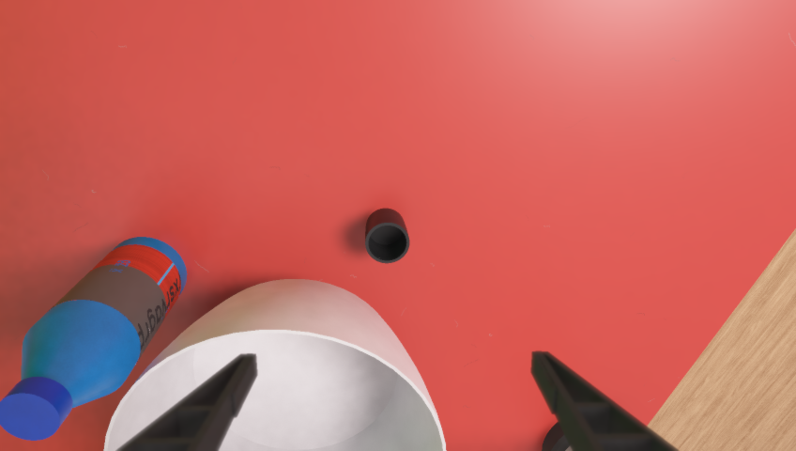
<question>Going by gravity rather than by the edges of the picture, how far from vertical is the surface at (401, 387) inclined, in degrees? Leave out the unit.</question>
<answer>18</answer>
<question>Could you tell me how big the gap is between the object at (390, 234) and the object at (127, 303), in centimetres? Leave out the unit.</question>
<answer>14.5</answer>
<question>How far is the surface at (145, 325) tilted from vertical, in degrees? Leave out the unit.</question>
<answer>0</answer>
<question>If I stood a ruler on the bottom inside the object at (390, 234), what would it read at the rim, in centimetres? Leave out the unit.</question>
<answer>2.8</answer>
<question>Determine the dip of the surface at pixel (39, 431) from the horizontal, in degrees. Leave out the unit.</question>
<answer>0</answer>
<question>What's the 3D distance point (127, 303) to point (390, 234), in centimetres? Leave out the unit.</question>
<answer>18.8</answer>
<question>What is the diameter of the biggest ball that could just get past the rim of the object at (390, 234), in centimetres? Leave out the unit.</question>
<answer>2.8</answer>
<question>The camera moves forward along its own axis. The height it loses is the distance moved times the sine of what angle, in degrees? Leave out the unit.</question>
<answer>68</answer>
